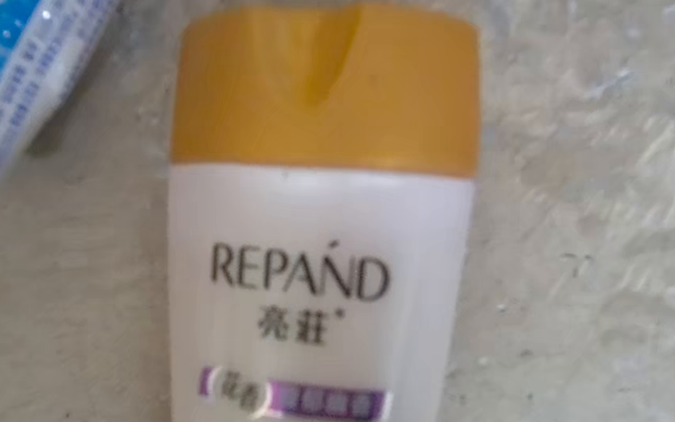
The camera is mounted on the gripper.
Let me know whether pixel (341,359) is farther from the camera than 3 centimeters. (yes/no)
Yes.

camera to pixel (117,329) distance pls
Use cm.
Roughly 8.8 centimeters.

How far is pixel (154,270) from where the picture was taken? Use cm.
Roughly 8.8 centimeters.

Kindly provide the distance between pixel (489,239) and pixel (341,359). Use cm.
Roughly 4.1 centimeters.

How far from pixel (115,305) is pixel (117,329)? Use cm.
Roughly 0.4 centimeters.

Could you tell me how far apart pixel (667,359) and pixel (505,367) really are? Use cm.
Roughly 2.8 centimeters.

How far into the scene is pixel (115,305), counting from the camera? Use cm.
Roughly 8.8 centimeters.

